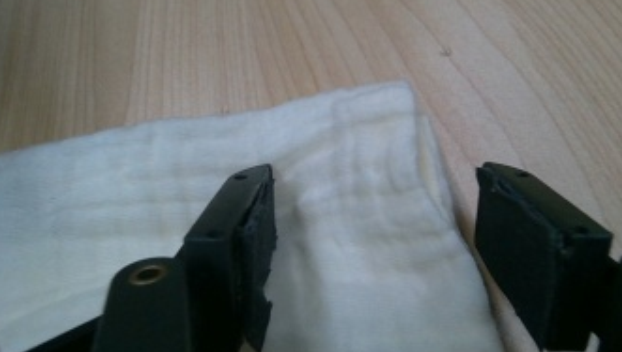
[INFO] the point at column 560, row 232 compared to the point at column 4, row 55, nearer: point at column 560, row 232
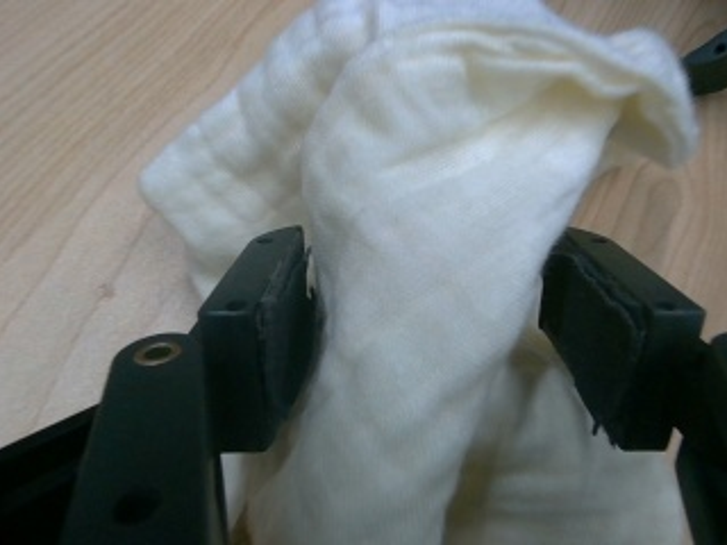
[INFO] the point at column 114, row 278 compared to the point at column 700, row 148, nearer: point at column 114, row 278
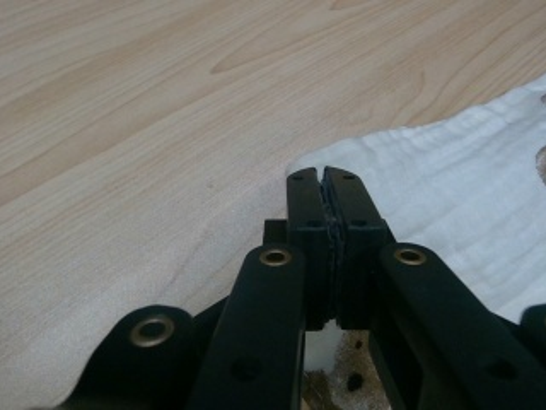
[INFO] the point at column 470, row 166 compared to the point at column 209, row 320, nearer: point at column 209, row 320
